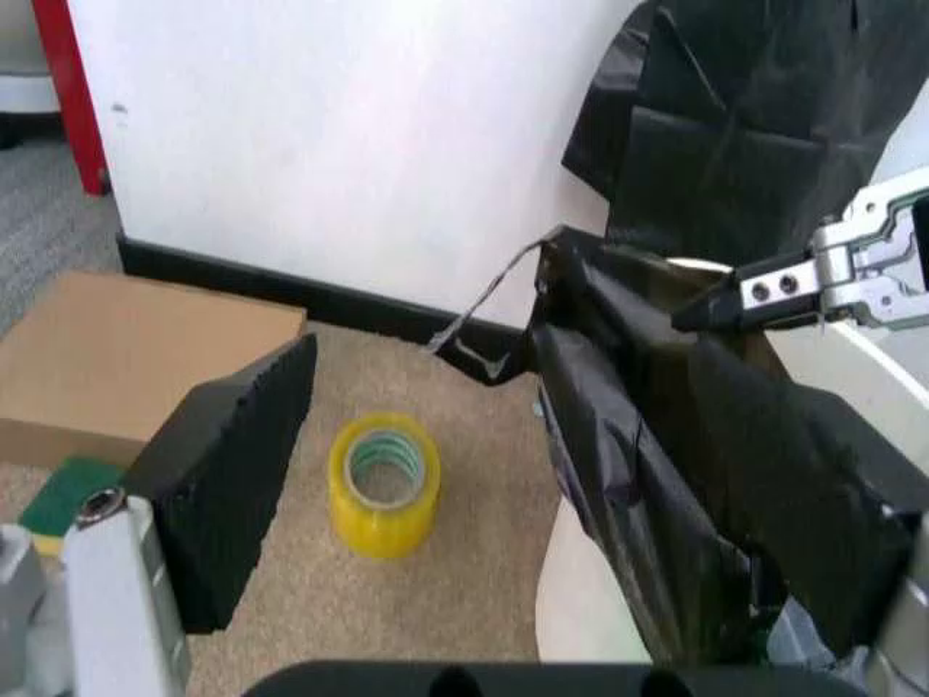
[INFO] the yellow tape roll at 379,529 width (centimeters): 11.4
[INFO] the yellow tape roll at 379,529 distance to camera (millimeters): 469
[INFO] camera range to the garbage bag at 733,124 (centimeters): 44.1
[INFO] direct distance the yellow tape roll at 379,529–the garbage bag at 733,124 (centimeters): 44.9
